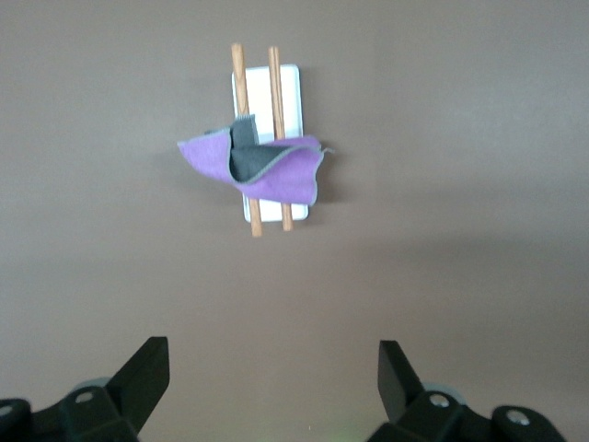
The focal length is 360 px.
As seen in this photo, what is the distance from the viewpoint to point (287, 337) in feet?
2.054

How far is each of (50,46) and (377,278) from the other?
2.128ft

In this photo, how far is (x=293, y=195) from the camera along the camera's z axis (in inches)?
18.21

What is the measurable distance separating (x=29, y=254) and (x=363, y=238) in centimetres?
58.7

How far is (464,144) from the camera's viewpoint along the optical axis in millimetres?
551

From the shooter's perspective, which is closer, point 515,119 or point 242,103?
point 242,103

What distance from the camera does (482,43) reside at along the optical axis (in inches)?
20.63

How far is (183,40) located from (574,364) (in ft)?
2.732

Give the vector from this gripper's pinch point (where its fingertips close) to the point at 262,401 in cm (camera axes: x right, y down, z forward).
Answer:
(-5.3, 26.2, 48.7)

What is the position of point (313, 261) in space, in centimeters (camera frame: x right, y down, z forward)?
(2.7, 6.0, 59.9)

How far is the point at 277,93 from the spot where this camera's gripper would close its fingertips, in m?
0.379

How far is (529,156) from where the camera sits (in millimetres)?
547

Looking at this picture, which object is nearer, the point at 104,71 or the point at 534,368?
the point at 104,71

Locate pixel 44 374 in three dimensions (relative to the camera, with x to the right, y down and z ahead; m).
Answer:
(-0.479, 0.283, 0.669)

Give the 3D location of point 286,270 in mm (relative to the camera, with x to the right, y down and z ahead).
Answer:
(-18, 77, 605)

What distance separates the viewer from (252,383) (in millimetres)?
646

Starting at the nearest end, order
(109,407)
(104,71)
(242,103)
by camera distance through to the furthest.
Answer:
(109,407) → (242,103) → (104,71)

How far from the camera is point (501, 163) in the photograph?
0.552m

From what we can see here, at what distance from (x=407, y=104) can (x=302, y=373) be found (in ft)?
1.596

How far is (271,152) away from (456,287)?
385 mm

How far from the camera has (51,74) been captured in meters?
0.572

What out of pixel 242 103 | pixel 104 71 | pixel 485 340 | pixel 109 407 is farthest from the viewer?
pixel 485 340

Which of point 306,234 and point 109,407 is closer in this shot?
point 109,407

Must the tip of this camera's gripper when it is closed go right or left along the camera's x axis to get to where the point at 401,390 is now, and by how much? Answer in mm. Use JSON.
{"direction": "right", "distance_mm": 45}

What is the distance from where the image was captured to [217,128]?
22.47 inches

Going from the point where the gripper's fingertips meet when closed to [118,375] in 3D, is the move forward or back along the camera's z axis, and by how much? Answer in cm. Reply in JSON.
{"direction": "back", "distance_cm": 4.7}

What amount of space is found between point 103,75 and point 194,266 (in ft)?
1.121
